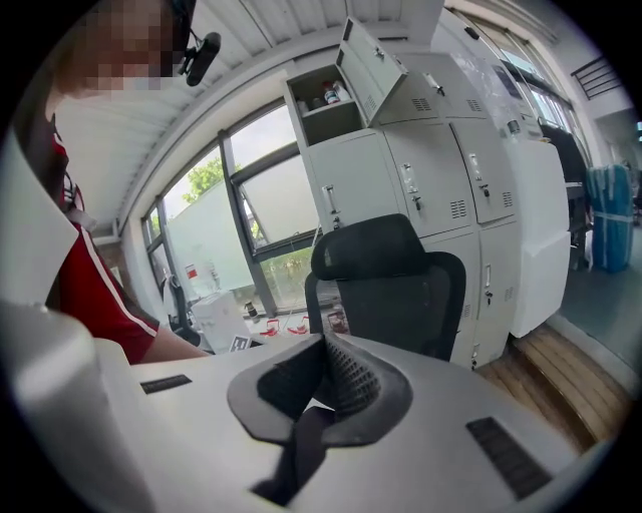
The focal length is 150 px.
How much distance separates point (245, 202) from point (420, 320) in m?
1.703

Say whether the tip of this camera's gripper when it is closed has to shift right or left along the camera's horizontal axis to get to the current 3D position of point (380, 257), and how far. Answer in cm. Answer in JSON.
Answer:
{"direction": "right", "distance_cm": 16.6}

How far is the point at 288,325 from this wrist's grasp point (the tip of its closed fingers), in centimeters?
137.1

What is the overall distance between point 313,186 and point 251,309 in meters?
1.501

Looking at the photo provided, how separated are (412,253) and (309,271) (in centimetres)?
116.7

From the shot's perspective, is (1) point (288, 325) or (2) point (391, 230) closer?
(2) point (391, 230)

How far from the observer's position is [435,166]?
0.426 m

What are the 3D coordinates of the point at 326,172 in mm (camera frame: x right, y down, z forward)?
(13, -319, 513)

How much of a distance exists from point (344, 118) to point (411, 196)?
1.682 feet

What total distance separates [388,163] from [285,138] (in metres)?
1.283

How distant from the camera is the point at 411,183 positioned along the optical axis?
46.1 cm

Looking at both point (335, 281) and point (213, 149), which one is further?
point (213, 149)

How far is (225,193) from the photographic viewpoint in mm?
1413

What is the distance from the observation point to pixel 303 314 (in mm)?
1439

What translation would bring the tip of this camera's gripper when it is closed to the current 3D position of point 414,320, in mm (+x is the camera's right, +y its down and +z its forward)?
(264, 117, 264)

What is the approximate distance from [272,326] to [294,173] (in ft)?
4.554

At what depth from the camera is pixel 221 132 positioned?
1224mm

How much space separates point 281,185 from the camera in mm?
1350

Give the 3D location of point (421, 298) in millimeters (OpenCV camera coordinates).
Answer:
(268, 105, 364)

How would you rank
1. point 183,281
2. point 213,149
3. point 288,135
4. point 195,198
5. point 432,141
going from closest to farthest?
1. point 432,141
2. point 288,135
3. point 213,149
4. point 195,198
5. point 183,281

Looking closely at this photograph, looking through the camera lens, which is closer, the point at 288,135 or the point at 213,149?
the point at 288,135

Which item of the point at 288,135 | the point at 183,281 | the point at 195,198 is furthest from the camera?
the point at 183,281

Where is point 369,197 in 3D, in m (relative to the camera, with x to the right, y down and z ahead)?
(0.165, -0.218, 0.502)

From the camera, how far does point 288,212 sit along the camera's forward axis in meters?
1.402

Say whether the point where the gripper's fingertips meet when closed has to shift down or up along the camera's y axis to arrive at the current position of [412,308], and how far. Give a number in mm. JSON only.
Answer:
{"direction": "down", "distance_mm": 83}

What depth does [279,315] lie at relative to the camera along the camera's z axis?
1.583m

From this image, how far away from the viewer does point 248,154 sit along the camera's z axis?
1330 mm
